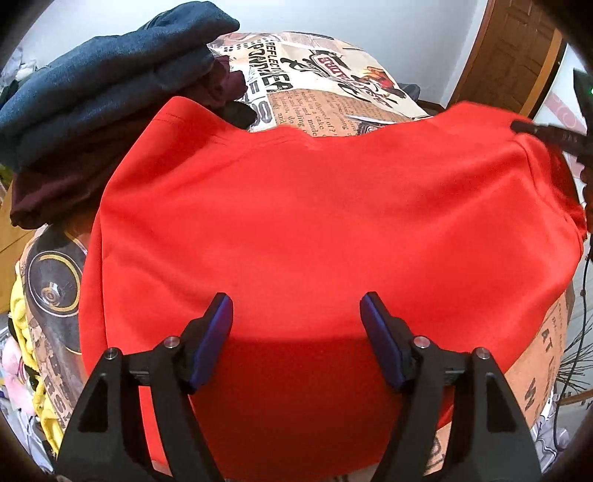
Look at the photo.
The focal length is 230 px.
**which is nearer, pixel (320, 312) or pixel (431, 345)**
pixel (431, 345)

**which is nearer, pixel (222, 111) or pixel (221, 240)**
pixel (221, 240)

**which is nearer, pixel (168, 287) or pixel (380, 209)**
pixel (168, 287)

